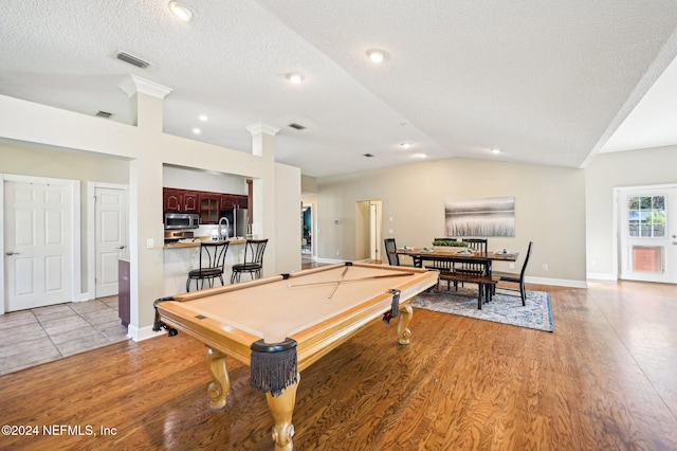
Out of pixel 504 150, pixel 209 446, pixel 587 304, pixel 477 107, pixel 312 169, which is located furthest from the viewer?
pixel 312 169

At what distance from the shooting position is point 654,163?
225 inches

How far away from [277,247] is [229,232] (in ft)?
8.90

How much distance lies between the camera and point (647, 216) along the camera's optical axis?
19.1 ft

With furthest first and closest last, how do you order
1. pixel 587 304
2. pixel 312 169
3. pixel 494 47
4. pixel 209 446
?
1. pixel 312 169
2. pixel 587 304
3. pixel 494 47
4. pixel 209 446

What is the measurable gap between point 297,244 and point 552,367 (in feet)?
13.5

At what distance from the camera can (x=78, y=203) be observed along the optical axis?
15.7 feet

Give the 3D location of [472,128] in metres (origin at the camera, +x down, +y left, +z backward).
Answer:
(-1.36, -1.87, -4.03)

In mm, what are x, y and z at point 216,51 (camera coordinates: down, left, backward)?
(-1549, 1087, -2562)

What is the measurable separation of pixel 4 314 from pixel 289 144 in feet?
16.4

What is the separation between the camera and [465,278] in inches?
170

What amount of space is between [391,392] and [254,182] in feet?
12.3

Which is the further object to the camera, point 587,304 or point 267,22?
point 587,304

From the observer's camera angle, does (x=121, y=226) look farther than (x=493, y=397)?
Yes

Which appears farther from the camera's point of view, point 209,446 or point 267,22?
point 267,22

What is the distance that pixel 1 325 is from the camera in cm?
362

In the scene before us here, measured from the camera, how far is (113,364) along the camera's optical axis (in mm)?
2621

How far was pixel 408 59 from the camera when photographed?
2326mm

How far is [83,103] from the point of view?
371 centimetres

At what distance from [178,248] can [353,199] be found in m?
5.69

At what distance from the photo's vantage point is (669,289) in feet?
17.1

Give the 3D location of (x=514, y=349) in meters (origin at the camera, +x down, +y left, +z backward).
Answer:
(1.23, -1.75, -2.85)

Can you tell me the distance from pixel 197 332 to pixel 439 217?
21.1 ft
